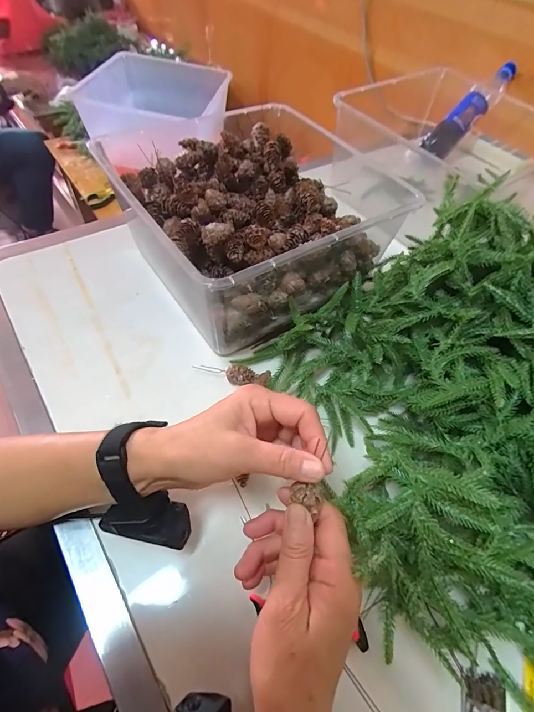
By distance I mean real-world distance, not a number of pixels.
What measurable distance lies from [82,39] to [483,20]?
143.8 cm

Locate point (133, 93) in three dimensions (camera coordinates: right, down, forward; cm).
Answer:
(-37.0, -72.6, 96.9)

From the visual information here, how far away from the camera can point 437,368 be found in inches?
13.45

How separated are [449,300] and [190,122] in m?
0.82

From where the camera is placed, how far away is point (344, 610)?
204 mm

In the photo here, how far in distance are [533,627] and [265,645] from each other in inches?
9.57

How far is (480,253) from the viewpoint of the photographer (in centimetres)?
36.2

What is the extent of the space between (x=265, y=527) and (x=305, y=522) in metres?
0.04

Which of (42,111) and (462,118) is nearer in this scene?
(462,118)

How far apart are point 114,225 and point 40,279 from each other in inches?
6.07

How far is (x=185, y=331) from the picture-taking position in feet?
1.40

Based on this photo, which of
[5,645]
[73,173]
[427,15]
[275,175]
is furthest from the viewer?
[73,173]

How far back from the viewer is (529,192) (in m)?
0.61

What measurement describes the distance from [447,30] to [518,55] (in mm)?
190

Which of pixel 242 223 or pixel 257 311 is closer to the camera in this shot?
pixel 257 311

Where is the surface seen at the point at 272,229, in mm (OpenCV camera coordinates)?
(7, -158, 438)

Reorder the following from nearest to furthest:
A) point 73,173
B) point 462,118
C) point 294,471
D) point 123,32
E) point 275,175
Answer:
point 294,471, point 275,175, point 462,118, point 73,173, point 123,32

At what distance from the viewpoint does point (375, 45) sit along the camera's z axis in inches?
36.80

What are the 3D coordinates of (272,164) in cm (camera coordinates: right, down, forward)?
(0.8, -25.8, 47.2)

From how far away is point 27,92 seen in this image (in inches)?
48.15

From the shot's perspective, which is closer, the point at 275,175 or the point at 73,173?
the point at 275,175

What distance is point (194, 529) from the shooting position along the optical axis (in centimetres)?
31.8

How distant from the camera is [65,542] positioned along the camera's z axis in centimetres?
30.4
